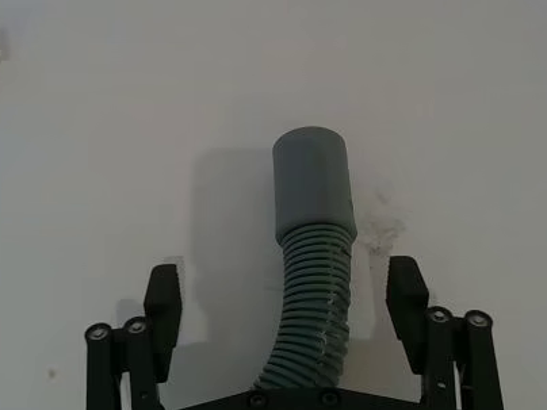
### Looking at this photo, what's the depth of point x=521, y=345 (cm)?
19.6 cm

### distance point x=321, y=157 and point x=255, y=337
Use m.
0.069 m

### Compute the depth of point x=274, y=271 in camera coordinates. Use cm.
20.6 cm

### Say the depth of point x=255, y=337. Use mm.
196 mm

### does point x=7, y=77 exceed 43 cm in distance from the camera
nope

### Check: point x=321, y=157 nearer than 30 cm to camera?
yep

